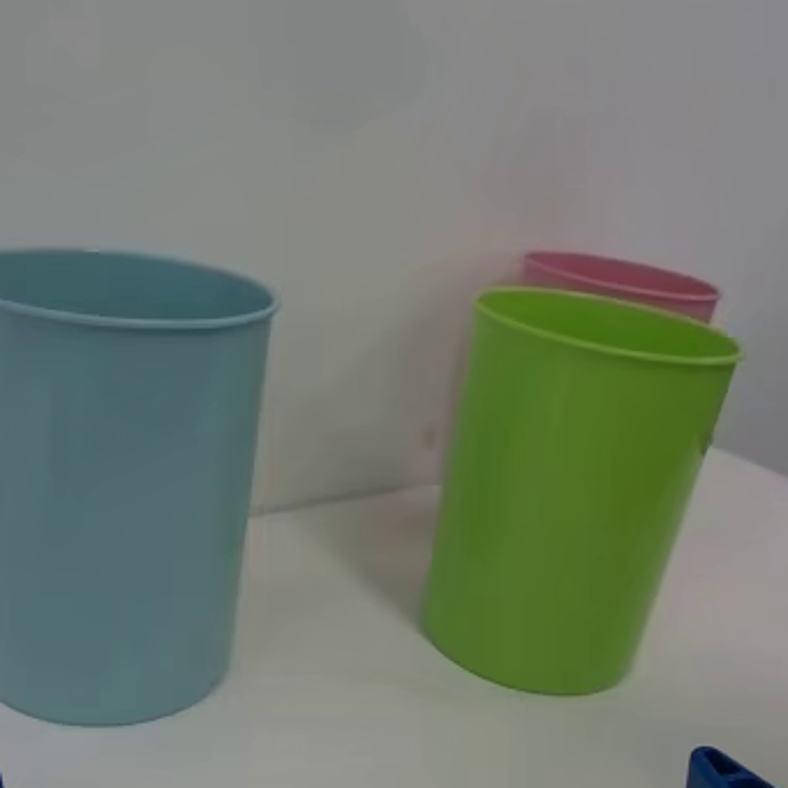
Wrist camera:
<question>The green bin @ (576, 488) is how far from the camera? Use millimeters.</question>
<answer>roughly 517 mm</answer>
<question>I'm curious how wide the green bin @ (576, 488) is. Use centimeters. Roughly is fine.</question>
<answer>roughly 15 cm</answer>
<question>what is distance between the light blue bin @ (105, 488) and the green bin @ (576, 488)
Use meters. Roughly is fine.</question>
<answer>roughly 0.26 m</answer>
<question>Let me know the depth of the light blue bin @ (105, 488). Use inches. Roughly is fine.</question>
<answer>roughly 17 in</answer>
